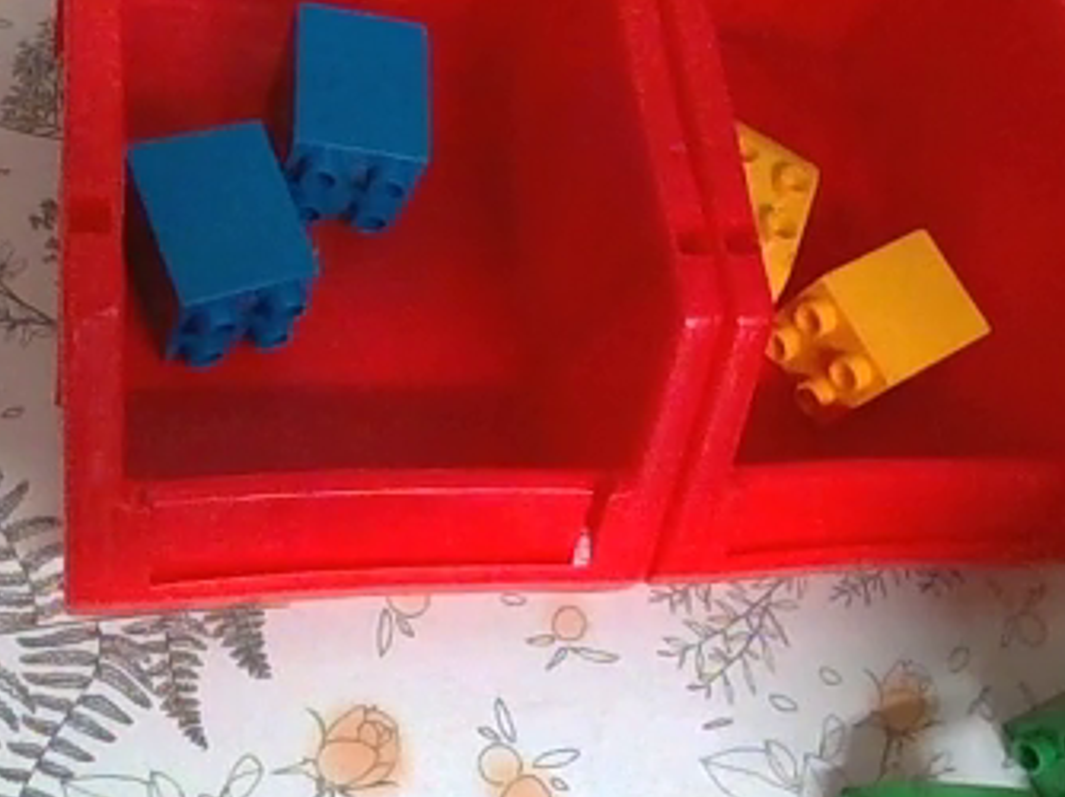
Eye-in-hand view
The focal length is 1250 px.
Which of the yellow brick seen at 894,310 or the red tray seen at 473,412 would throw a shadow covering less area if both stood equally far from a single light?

The yellow brick.

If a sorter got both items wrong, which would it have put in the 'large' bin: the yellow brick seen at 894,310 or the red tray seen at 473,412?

The yellow brick.

